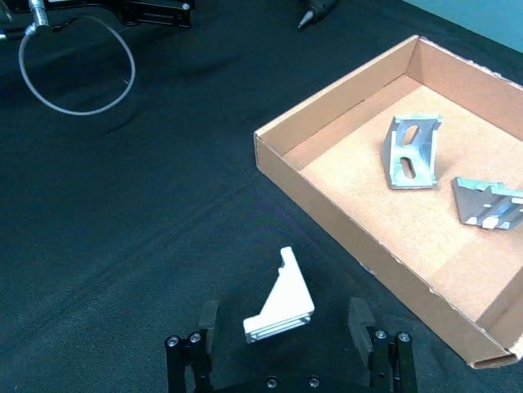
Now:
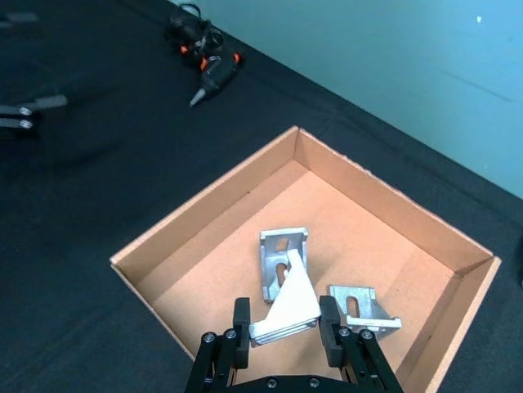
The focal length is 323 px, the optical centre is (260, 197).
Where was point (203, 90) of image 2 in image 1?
[311, 12]
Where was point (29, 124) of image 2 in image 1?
[188, 7]
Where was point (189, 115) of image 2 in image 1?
[296, 36]
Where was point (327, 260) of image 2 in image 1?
[449, 160]
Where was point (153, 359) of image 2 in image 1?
[289, 226]
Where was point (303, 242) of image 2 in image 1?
[434, 131]
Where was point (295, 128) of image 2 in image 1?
[415, 36]
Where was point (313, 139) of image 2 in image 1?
[434, 46]
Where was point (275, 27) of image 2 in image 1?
out of view
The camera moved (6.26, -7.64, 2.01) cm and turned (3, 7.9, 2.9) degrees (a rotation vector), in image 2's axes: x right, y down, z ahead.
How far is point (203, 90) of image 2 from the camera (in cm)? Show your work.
In image 1: (311, 12)
Lens distortion: small
With the camera's turn undone = (311, 12) rotated by (-3, -7.9, -2.9) degrees = (257, 34)
Parallax in y = 34 - 90 = -56 px
Pixels from centre = 34 - 197 = -163 px
Depth = (focal length * move down - pixels from centre * move ahead) / parallax = (323 * (-7.64) - (-163) * 2.01) / (-56) = (-2467.72 - (-327.63)) / (-56) = -2140.09 / (-56) = 38.2 cm
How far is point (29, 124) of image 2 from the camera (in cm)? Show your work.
In image 1: (188, 7)
Lens distortion: small
With the camera's turn undone = (188, 7) rotated by (-3, -7.9, -2.9) degrees = (133, 27)
Parallax in x = 133 - 29 = 104 px
Pixels from centre = 133 - 260 = -127 px
Depth = (focal length * move right - pixels from centre * move ahead) / parallax = (323 * 6.26 - (-127) * 2.01) / 104 = (2021.98 - (-255.27)) / 104 = 2277.25 / 104 = 21.9 cm
